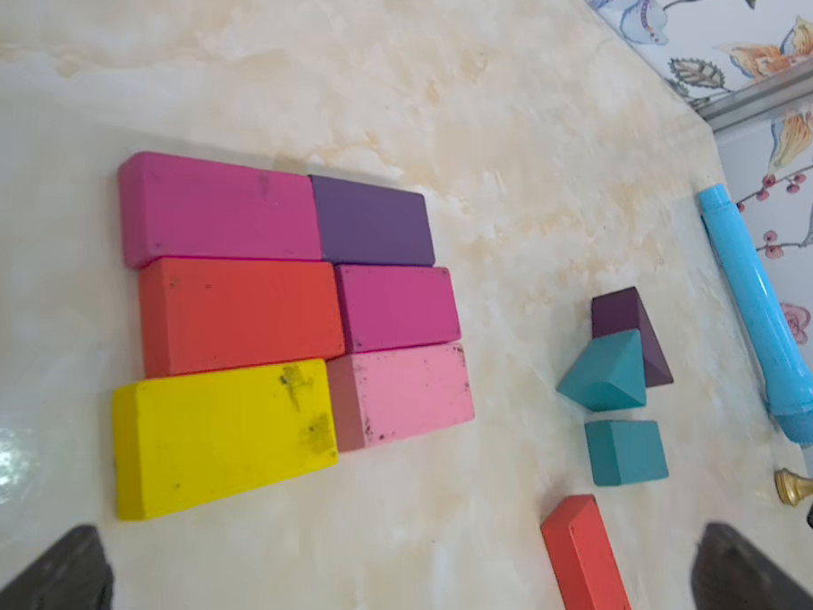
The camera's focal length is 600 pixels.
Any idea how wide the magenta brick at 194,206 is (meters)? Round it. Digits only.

0.03

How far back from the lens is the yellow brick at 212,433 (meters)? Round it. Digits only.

0.16

